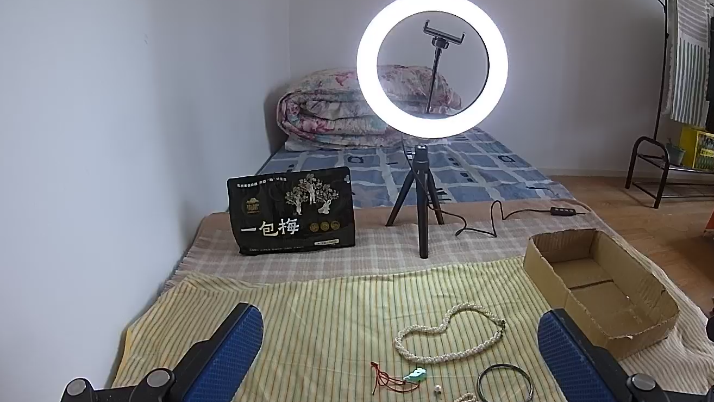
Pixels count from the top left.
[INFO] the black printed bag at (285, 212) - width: 147 millimetres.
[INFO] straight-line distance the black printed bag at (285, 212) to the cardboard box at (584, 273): 554 millimetres.
